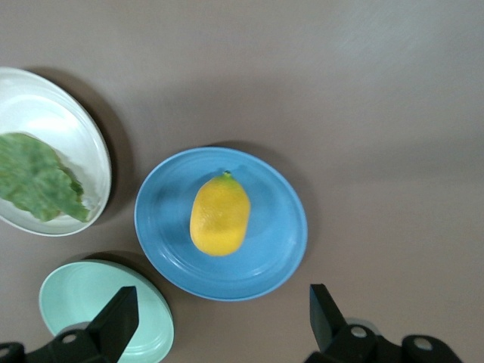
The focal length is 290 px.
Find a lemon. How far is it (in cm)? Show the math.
Position in the image: (221, 215)
Edges: (212, 255), (227, 172)
Apparent size = √((227 − 212)² + (255 − 172)²) = 84 px
True size ≈ 8.8 cm
Depth = focal length × true size / apparent size = 290 × 8.8 / 84 = 30.4 cm
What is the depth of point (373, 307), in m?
0.377
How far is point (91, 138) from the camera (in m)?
0.343
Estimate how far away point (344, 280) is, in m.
0.369
